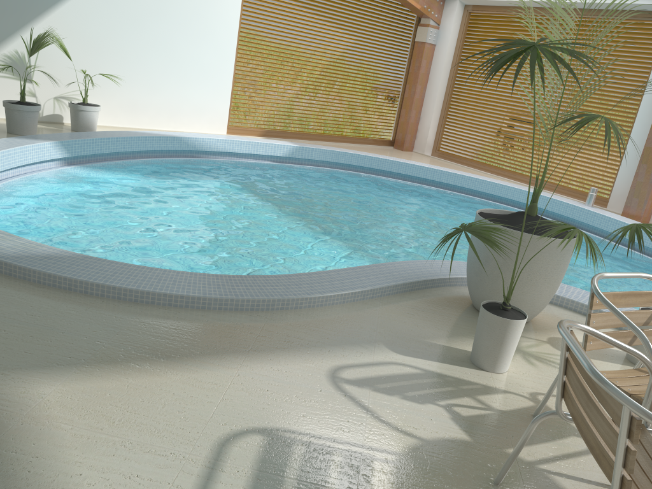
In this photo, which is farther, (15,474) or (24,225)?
(24,225)

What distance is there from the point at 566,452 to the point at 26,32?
7.95 m

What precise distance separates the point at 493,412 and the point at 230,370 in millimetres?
1241

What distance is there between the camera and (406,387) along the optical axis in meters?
2.73

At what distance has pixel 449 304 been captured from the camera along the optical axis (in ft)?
12.8

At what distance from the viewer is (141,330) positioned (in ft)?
9.24

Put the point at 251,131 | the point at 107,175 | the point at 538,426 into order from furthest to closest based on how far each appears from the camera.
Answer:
1. the point at 251,131
2. the point at 107,175
3. the point at 538,426

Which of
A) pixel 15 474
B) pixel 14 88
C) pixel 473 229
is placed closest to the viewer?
pixel 15 474

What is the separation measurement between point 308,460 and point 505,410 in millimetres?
1082

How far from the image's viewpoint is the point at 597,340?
247cm

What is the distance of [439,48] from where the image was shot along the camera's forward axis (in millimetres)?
11380

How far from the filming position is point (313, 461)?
2105 mm

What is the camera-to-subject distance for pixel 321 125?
55.8 feet

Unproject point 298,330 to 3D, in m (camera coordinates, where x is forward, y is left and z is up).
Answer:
(3.11, 0.15, -0.48)

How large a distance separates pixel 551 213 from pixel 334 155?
3660 millimetres

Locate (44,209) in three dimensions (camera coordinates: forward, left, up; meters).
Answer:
(5.16, 2.57, 0.32)

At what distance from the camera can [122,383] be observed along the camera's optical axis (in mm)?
2370

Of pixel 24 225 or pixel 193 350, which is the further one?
pixel 24 225

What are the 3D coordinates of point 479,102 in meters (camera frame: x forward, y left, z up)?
(11.26, -3.05, 2.82)

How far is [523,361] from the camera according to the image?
322 cm

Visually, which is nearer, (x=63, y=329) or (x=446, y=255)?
(x=63, y=329)

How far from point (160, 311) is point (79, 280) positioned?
1.57 feet

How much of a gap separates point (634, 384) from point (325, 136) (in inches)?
367
